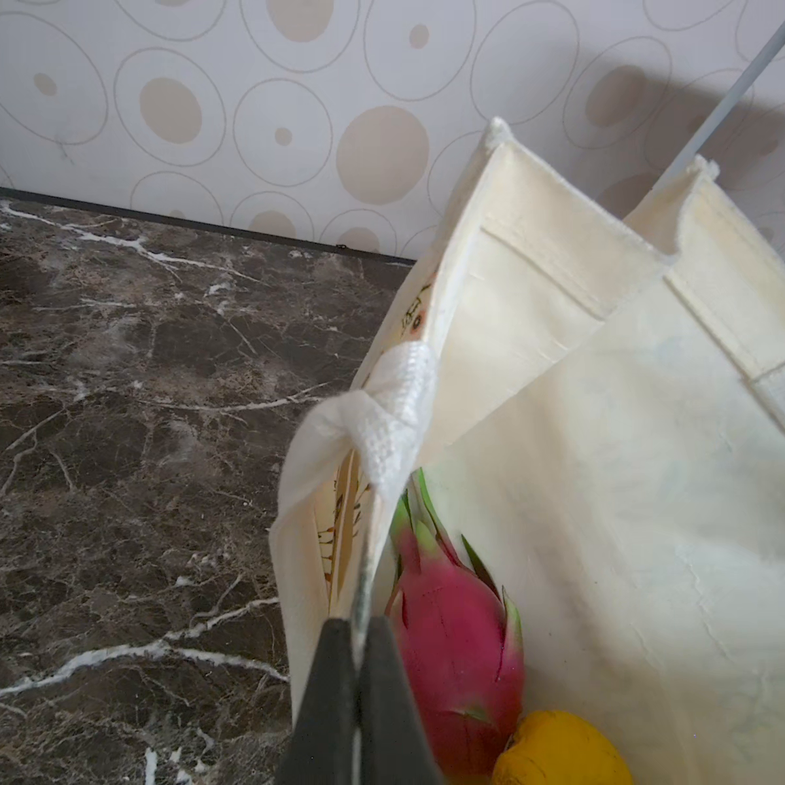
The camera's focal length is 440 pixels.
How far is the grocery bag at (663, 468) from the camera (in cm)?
20.6
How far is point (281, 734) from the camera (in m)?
0.280
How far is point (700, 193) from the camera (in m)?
0.165
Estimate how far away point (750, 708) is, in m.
0.202
